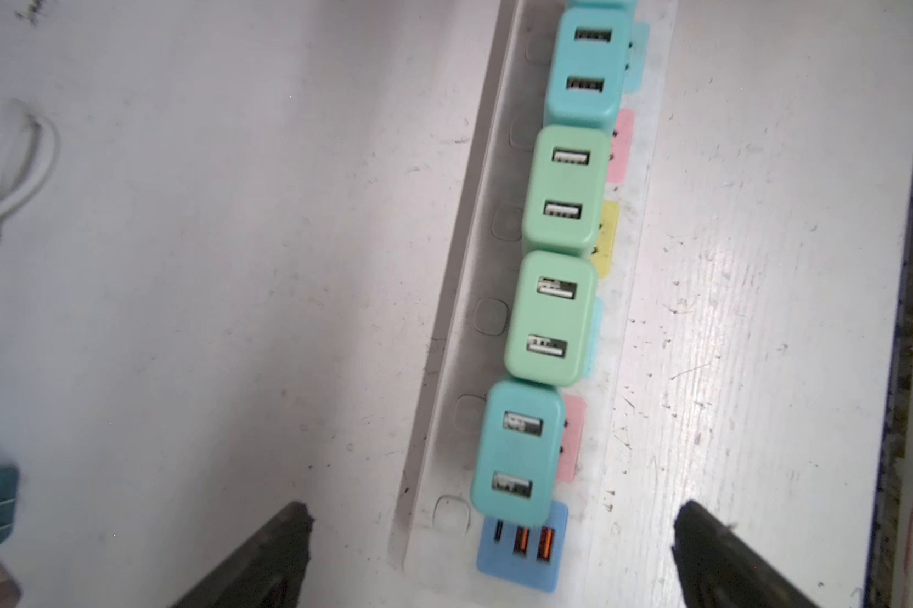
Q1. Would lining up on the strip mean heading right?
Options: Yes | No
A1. No

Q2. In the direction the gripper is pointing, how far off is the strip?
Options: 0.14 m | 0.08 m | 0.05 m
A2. 0.08 m

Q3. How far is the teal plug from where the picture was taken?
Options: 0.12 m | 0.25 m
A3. 0.12 m

